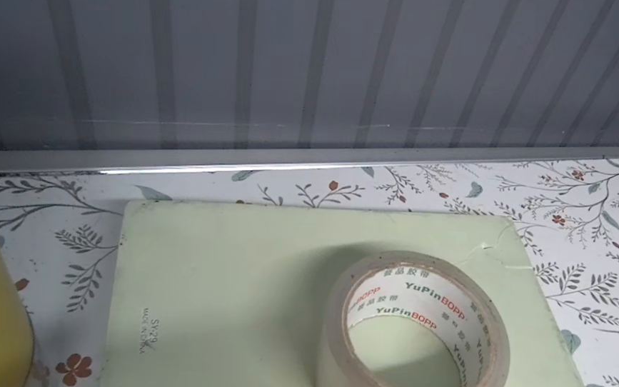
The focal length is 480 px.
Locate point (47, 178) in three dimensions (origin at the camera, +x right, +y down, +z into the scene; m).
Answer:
(-0.169, -0.006, 0.383)

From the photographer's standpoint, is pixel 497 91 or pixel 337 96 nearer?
pixel 337 96

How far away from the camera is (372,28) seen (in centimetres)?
41.4

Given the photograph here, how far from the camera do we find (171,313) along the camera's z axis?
0.271 meters

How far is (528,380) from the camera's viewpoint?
0.266 metres

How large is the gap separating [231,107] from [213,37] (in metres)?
0.059

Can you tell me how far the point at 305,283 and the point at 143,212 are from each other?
0.324ft

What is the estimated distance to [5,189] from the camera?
37.1cm

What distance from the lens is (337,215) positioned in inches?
13.21

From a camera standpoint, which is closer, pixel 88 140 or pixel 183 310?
pixel 183 310

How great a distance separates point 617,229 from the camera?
0.445 meters

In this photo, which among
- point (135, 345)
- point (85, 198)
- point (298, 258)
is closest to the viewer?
point (135, 345)

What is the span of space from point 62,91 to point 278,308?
231 mm

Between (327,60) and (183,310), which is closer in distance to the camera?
(183,310)

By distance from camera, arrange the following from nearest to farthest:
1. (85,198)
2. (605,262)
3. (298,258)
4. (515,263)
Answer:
(298,258)
(515,263)
(85,198)
(605,262)

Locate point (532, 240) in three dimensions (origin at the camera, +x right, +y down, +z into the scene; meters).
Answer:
(0.207, 0.040, 0.413)

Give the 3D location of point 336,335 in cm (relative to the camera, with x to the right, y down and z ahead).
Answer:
(1.4, 6.3, 22.6)

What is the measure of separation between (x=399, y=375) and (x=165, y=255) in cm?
14.5

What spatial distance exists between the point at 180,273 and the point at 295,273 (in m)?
0.062

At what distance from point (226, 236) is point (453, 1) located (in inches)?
10.49

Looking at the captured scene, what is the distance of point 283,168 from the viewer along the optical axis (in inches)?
17.00

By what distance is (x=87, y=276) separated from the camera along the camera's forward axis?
1.088 ft

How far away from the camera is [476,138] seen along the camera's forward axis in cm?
52.6
